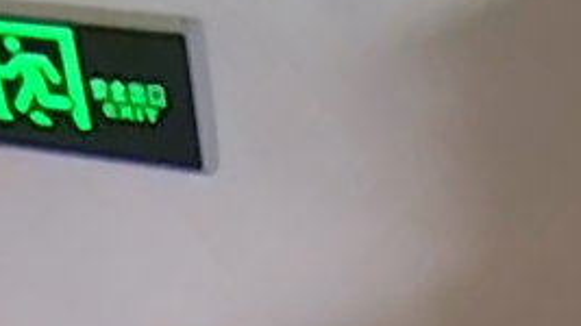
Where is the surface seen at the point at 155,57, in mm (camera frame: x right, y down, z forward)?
(-114, -89, 1092)

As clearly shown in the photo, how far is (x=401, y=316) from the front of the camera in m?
1.280

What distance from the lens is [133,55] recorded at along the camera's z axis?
1.093 meters

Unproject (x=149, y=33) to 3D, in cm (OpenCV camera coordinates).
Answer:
(-11.6, -10.6, 106.1)

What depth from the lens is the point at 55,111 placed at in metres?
1.128

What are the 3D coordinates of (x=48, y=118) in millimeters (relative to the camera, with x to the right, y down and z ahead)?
(-211, -39, 1135)

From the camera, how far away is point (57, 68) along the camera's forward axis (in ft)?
3.599

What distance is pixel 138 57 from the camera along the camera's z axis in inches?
43.25

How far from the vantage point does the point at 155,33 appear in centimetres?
106.0

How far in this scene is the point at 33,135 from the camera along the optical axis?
1153mm

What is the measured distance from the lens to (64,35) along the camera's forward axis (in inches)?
42.12

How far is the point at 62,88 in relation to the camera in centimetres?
110.6

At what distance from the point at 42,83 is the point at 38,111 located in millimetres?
29
